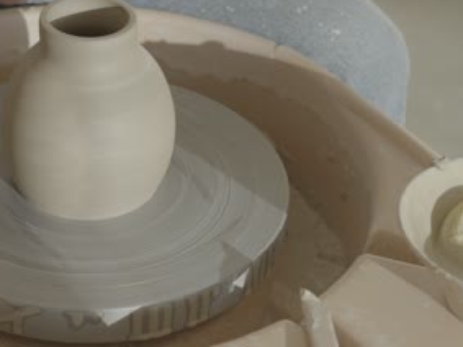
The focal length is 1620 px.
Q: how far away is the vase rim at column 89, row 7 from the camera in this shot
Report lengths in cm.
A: Around 121.4 cm.
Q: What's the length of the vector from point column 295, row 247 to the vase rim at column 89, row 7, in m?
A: Around 0.262 m.
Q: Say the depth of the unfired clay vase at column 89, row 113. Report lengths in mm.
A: Around 1185 mm.
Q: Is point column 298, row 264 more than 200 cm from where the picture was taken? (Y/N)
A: N.
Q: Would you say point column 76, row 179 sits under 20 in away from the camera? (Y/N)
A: N.
